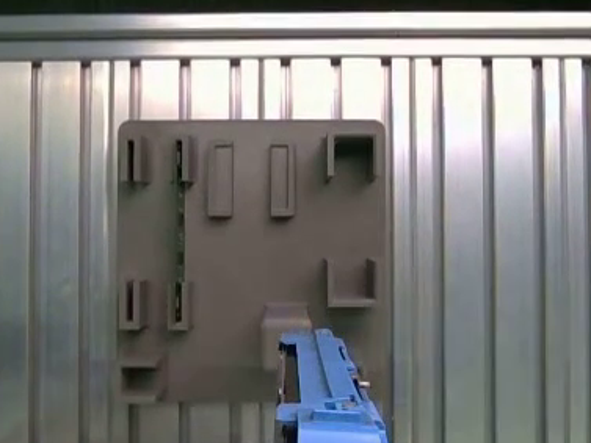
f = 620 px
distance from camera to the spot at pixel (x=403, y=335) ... 48.6 cm
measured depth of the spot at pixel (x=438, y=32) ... 49.0 cm
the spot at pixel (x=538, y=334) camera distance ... 48.7 cm
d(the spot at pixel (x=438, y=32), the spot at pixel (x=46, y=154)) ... 32.5 cm
